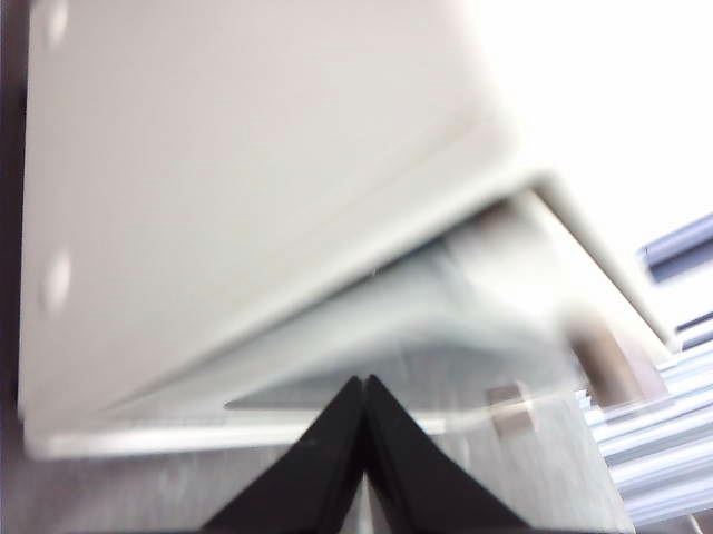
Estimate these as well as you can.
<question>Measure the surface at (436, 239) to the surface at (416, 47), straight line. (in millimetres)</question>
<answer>approximately 40 millimetres</answer>
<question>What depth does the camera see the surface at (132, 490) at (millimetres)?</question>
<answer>approximately 215 millimetres</answer>
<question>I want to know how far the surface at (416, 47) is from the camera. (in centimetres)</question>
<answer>approximately 10.4 centimetres</answer>
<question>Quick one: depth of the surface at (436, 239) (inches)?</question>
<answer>approximately 4.5 inches</answer>
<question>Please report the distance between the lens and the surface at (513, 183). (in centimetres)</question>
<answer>approximately 9.8 centimetres</answer>
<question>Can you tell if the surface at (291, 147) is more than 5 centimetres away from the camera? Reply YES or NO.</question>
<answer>YES</answer>
